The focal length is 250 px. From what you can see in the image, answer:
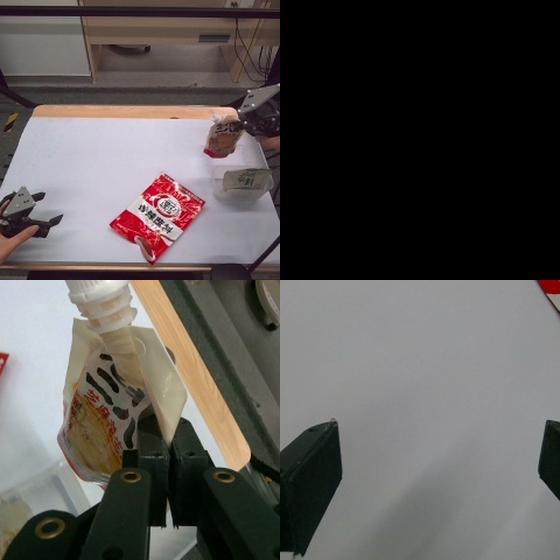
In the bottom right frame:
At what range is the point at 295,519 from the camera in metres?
0.07

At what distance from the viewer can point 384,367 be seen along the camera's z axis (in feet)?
0.69

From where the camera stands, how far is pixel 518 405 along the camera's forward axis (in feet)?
0.59

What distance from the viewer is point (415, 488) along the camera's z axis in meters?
0.15

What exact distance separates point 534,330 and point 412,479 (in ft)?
0.57

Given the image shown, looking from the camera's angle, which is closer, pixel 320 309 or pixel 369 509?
pixel 369 509

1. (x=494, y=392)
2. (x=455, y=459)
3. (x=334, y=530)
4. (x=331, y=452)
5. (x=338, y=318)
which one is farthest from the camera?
(x=338, y=318)

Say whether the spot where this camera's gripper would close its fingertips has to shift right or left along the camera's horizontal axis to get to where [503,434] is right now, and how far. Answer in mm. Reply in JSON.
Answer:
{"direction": "right", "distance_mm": 48}

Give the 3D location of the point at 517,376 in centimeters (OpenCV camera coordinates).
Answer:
(7.4, -3.4, 19.5)

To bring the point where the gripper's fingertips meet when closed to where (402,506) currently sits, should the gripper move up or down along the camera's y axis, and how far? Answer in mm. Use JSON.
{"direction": "down", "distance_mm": 42}

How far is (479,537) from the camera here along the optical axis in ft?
0.43

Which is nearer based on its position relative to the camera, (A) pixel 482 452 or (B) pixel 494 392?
(A) pixel 482 452

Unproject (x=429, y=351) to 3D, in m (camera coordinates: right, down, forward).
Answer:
(0.008, -0.059, 0.218)

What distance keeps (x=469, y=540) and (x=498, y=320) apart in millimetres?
195

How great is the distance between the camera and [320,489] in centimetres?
8.1

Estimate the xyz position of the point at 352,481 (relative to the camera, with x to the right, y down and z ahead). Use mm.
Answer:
(-41, 38, 154)

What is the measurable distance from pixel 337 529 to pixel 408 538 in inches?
1.57

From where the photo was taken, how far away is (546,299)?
25.2 centimetres

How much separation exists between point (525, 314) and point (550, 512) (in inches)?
7.23

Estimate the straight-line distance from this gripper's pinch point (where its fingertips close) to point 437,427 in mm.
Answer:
60

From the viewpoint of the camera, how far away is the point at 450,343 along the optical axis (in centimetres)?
22.3

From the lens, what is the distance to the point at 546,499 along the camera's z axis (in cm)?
14.1

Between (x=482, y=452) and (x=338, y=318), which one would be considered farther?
(x=338, y=318)

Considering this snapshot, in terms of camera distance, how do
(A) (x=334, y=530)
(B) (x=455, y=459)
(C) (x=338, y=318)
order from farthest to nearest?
(C) (x=338, y=318) > (B) (x=455, y=459) > (A) (x=334, y=530)

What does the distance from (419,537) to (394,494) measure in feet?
0.09

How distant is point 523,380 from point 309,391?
0.546 feet

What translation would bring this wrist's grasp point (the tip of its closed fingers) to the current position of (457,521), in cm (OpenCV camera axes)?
(1.4, 4.8, 2.3)
